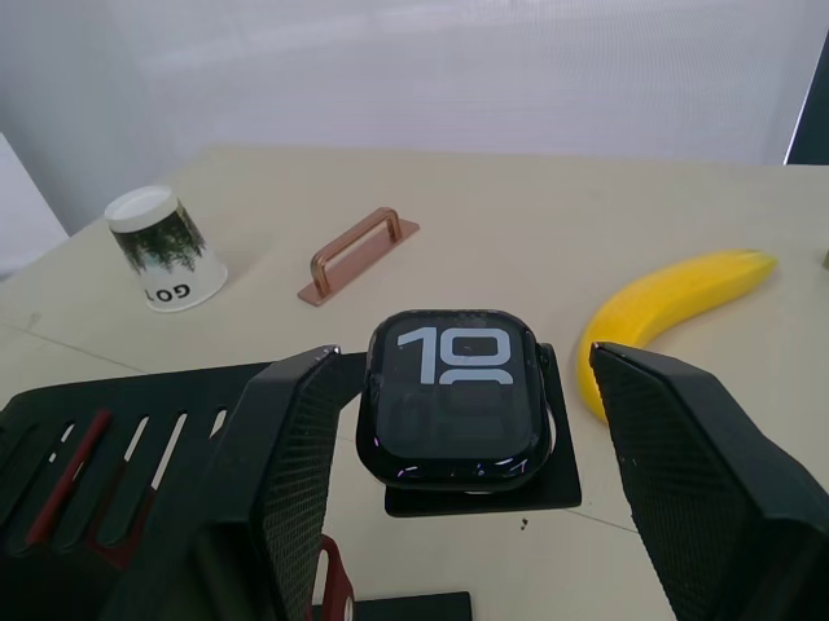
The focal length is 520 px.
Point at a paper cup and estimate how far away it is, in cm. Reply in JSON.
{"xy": [165, 247], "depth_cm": 43.5}
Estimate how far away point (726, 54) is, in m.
0.566
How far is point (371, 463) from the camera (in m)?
0.092
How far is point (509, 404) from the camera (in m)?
0.095
